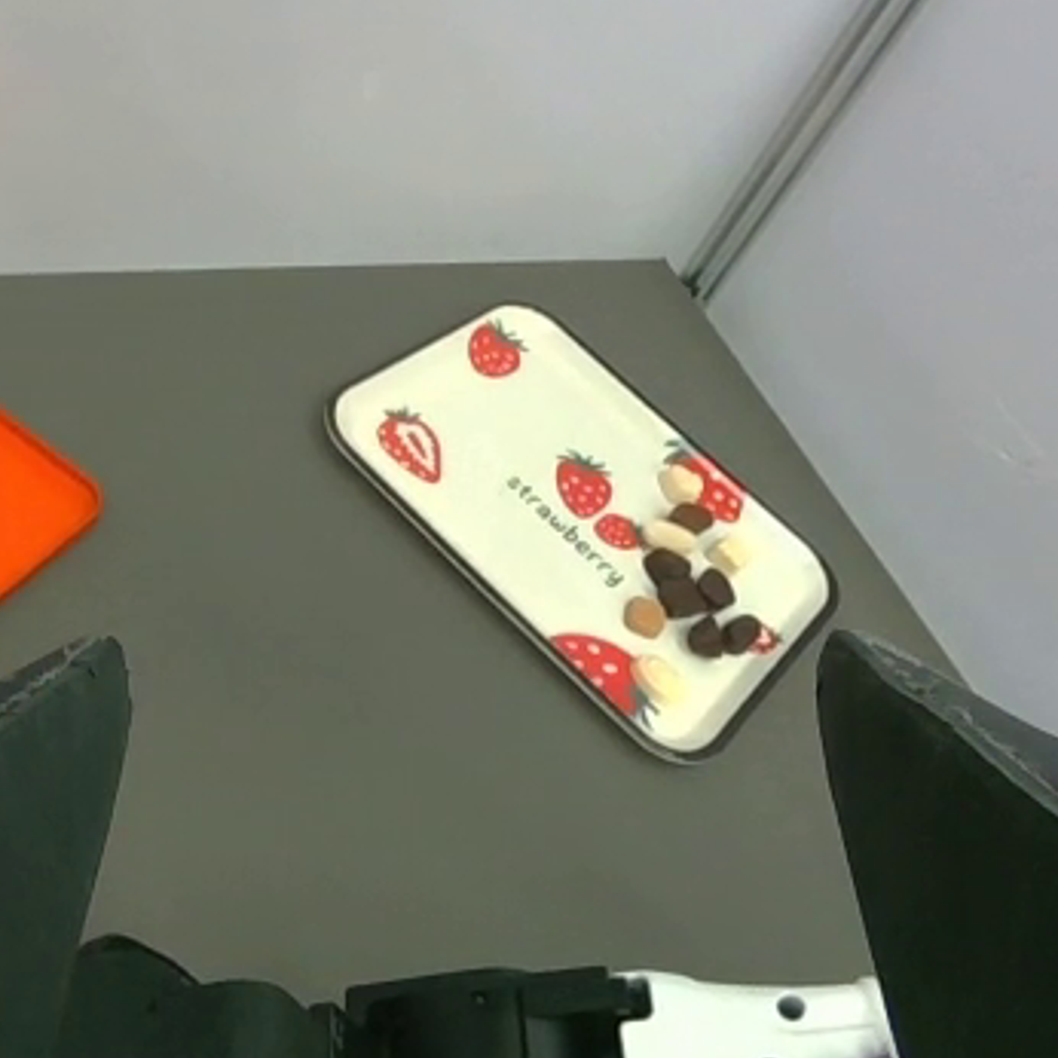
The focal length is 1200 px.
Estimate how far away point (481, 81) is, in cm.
85.4
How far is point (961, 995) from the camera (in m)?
0.106
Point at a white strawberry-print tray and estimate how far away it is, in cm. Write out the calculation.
Pixel: (503, 438)
Edge pixels: (411, 355), (765, 683)
Size in the image = √((765 − 411)² + (683 − 355)²) = 483 px
True size ≈ 35.1 cm
Depth = focal length × true size ÷ size in the image = 1200 × 35.1 ÷ 483 = 87.2 cm
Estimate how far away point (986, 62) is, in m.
0.898
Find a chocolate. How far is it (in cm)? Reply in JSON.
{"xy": [680, 597], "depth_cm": 84.0}
